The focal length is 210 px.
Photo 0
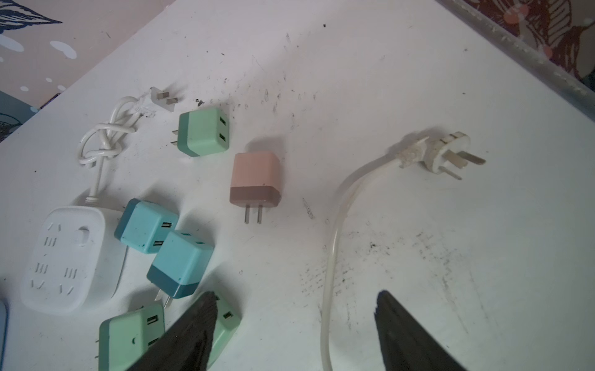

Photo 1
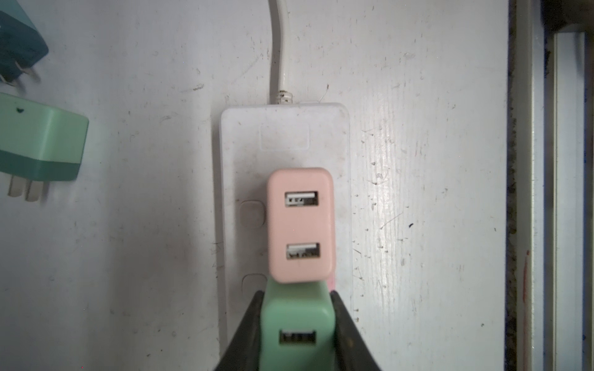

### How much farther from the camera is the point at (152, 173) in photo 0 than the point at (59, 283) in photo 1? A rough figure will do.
4 inches

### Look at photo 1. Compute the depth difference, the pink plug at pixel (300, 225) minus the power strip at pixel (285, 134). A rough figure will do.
Approx. -2 inches

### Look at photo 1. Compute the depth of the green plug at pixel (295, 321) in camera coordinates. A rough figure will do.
Approx. 3 inches

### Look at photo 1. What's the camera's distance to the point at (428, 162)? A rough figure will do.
Approx. 6 inches

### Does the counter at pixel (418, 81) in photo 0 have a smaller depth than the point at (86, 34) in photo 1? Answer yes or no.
No

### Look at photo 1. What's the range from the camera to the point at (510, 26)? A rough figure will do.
Approx. 6 inches

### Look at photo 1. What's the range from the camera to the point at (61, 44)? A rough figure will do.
Approx. 6 inches

